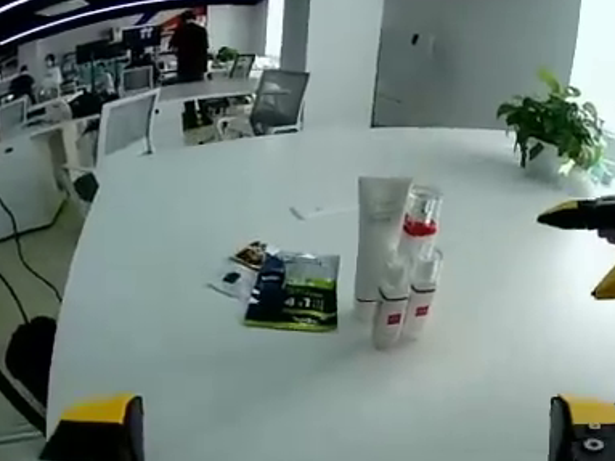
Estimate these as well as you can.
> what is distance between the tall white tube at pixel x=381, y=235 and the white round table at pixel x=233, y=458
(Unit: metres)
About 0.271 m apart.
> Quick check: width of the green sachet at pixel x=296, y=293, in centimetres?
Probably around 11.9 cm.
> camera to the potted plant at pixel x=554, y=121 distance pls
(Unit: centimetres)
Estimated at 86.8 cm.
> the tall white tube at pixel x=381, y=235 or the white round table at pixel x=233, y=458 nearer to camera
The white round table is closer to the camera.
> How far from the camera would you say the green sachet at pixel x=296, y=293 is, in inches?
Close to 17.8 in.
